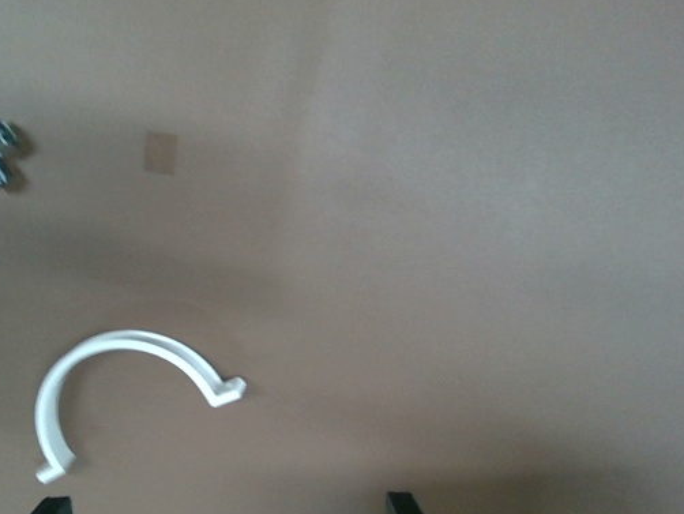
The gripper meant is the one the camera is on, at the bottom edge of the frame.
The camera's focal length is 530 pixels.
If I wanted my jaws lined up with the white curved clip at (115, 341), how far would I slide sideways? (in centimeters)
11.2 cm left, approximately.

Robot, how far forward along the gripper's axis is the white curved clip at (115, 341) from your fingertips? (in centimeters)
The white curved clip at (115, 341): 26.3 cm.

